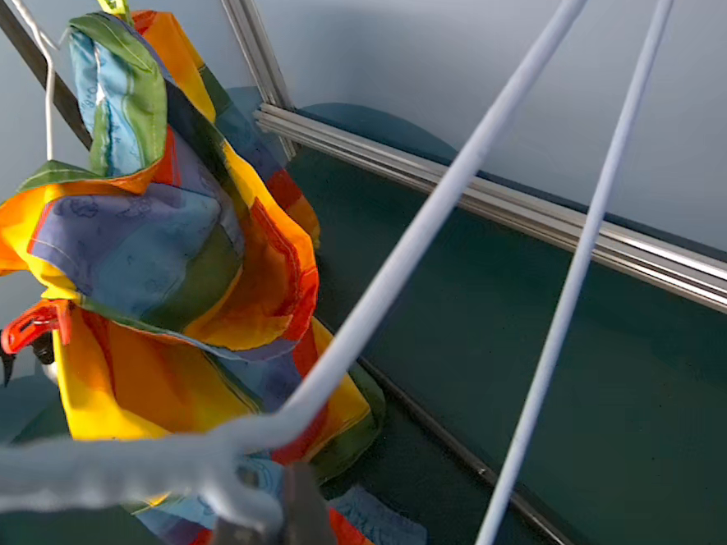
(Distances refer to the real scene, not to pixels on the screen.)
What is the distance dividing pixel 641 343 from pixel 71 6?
30.28 inches

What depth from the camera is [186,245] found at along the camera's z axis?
37.6 cm

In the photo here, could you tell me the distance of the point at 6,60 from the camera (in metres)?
0.595

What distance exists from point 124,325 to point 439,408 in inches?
16.51

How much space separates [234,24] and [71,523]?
2.274 feet

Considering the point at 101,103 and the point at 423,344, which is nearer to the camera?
the point at 101,103

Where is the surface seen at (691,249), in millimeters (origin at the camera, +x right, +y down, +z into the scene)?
(322, -29, 638)

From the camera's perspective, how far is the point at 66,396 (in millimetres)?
272

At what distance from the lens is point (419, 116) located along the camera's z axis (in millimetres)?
754

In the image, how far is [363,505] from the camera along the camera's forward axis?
60.0 centimetres

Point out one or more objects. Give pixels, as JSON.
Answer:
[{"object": "white hangers", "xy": [471, 157]}]

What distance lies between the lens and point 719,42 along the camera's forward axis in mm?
466

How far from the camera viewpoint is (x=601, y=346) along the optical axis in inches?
25.98

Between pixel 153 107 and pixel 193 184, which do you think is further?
pixel 193 184

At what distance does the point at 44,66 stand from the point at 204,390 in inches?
12.66

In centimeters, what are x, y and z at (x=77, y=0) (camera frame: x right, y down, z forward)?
(-37.9, -33.8, 64.2)

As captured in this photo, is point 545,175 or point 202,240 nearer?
point 202,240

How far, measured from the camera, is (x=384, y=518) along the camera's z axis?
0.590 m
